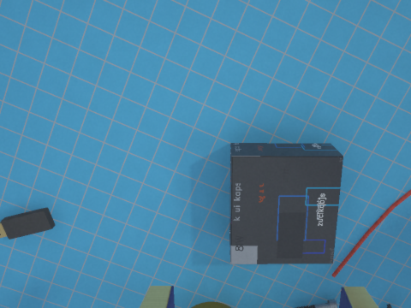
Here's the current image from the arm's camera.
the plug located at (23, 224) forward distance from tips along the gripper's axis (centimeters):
16.9
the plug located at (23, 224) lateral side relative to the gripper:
left
